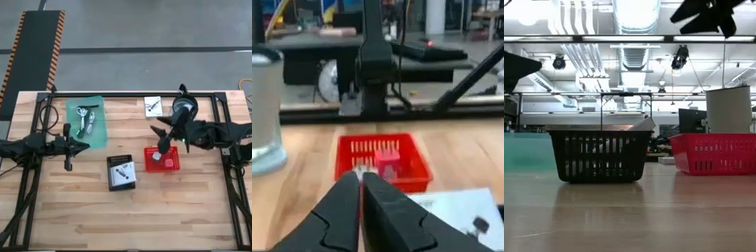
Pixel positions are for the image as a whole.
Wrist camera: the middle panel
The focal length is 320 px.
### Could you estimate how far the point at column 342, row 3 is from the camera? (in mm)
Approx. 1003 mm

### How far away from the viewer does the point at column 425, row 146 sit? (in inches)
Approx. 23.2 in

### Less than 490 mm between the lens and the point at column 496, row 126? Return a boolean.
False

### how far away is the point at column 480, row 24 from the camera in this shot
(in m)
Approx. 4.312 m

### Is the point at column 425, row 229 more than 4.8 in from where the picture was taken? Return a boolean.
False

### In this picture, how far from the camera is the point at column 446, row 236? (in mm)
Approx. 65 mm

